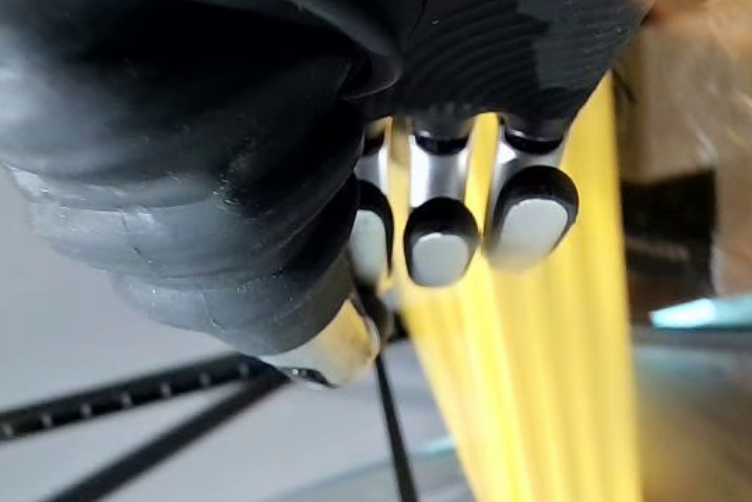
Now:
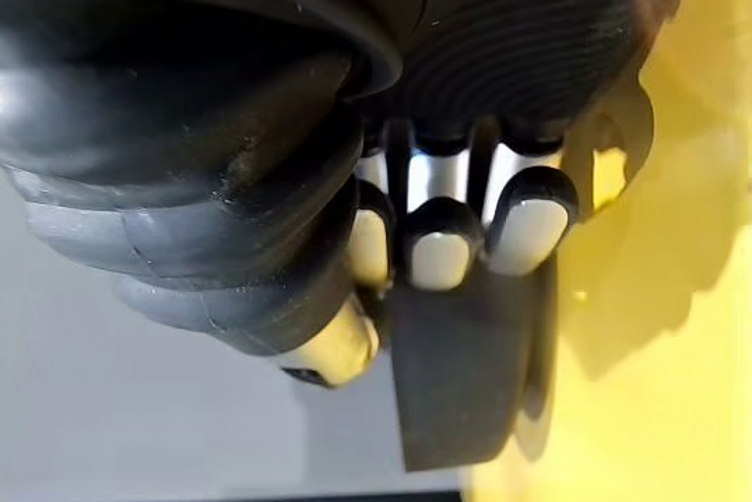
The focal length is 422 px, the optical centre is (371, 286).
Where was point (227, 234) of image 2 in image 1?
on the gripper
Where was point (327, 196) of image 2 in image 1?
on the gripper
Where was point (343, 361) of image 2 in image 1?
on the gripper
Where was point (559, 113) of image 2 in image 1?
on the gripper
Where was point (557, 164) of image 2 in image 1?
on the gripper
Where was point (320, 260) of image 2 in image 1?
on the gripper
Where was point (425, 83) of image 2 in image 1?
on the gripper
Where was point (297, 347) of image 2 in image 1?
on the gripper
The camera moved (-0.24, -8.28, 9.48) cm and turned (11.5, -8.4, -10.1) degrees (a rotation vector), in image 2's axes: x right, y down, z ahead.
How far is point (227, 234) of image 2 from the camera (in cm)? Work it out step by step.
Same point in image 1: it moves with the camera, so can't triangulate
Depth ≈ 5.8 cm
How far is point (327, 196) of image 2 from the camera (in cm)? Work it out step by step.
Same point in image 1: it moves with the camera, so can't triangulate
Depth ≈ 6.5 cm
